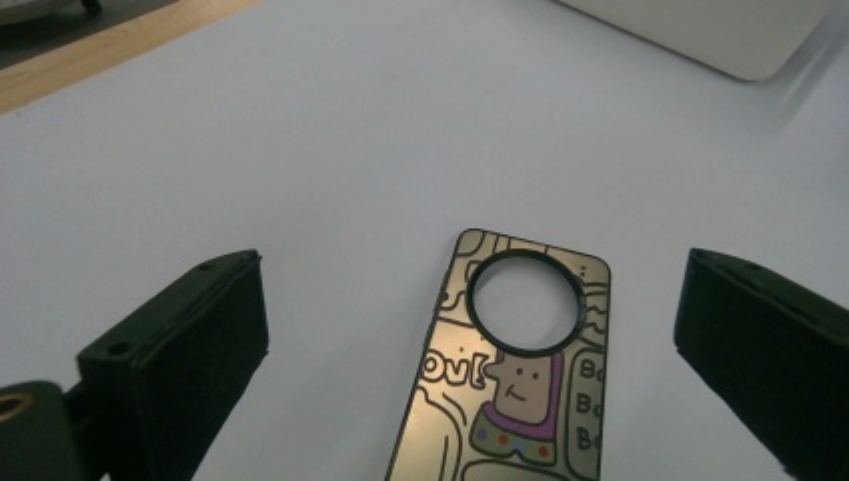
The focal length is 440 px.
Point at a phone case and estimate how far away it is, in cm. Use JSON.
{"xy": [505, 407], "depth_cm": 18.1}
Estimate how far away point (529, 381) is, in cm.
18.7
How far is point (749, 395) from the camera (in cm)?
7.3
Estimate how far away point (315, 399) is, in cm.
19.1
